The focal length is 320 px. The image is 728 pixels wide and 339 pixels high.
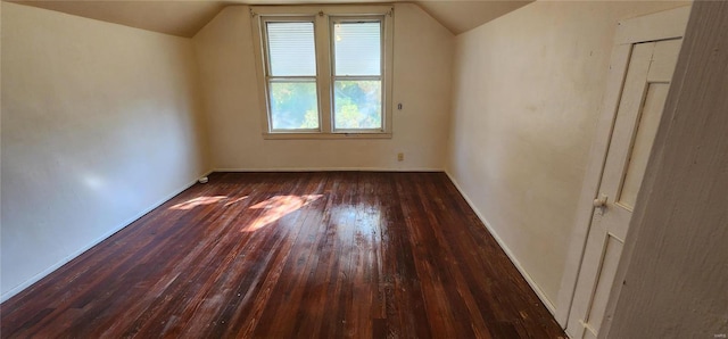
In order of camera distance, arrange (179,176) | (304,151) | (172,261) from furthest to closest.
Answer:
(304,151), (179,176), (172,261)

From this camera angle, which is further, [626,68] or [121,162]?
[121,162]

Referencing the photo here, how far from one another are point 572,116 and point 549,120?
0.24 metres

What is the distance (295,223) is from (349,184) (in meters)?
1.26

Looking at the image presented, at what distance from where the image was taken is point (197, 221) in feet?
10.7

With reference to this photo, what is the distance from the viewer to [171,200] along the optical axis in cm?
378

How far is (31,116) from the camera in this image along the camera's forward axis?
7.36 feet

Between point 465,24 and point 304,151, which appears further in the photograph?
point 304,151

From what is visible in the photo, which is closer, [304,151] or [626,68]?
[626,68]

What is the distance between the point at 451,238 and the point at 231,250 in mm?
1901

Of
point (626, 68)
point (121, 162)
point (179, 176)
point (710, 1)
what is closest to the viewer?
point (710, 1)

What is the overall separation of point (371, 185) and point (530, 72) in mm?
2419

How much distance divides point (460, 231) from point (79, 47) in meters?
3.60

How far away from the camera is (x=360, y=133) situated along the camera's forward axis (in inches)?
185

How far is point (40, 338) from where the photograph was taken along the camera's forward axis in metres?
1.78

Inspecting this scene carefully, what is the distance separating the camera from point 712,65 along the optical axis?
37 centimetres

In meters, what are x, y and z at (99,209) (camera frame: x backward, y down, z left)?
(-2.82, 0.35, 2.32)

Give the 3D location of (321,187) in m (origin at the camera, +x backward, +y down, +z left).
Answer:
(-4.22, 0.23, 0.56)

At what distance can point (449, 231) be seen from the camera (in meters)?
3.01

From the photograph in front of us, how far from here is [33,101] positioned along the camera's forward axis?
2.26 meters

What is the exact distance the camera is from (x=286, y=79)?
4.52 metres

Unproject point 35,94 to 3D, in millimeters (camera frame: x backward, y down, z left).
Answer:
(-2271, -526, 2318)

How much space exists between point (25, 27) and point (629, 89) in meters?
3.59
